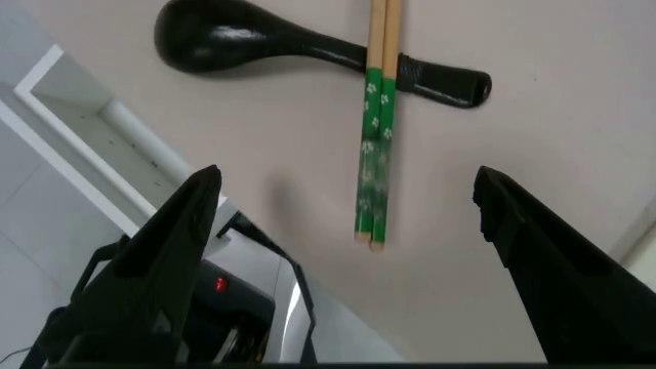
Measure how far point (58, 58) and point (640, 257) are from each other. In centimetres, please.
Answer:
60 cm
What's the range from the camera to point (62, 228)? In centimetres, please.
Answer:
100 cm
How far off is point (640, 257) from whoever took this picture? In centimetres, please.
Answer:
16 cm
